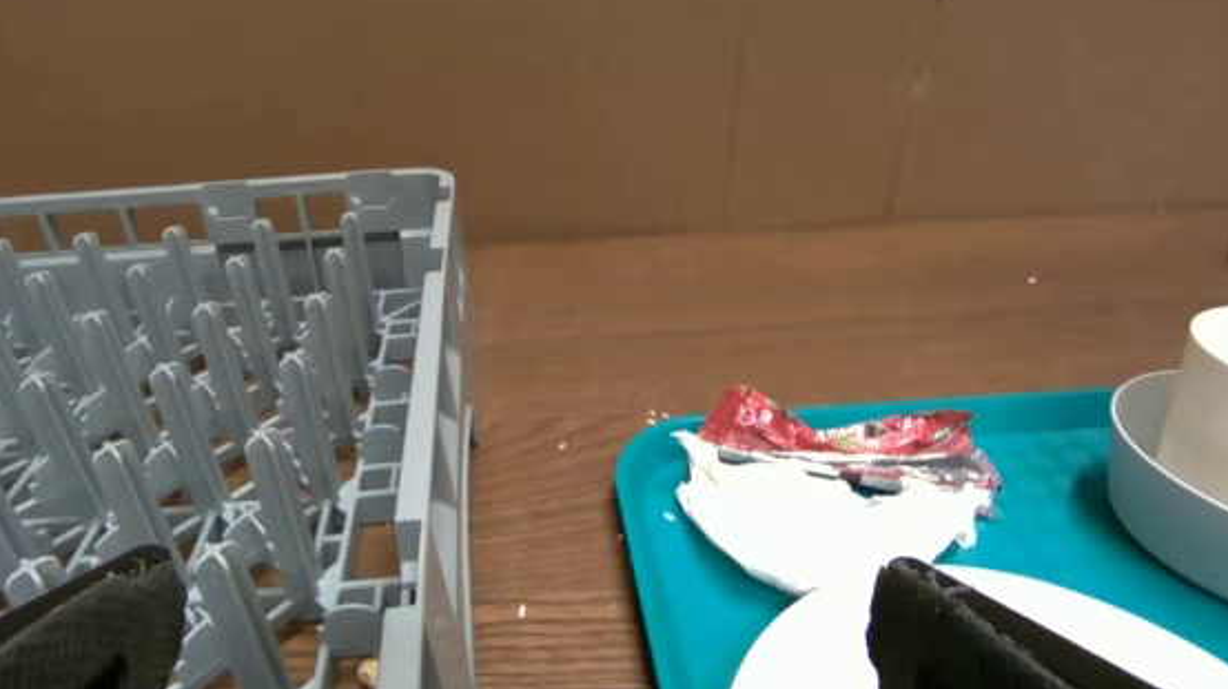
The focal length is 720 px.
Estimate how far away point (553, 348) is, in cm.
47.3
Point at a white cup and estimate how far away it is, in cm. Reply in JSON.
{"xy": [1200, 428], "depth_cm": 27.3}
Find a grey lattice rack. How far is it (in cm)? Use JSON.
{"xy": [125, 360], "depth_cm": 34.0}
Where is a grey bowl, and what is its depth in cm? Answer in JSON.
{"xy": [1180, 521], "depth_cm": 27.2}
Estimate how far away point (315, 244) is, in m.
0.395
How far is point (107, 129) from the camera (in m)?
0.573
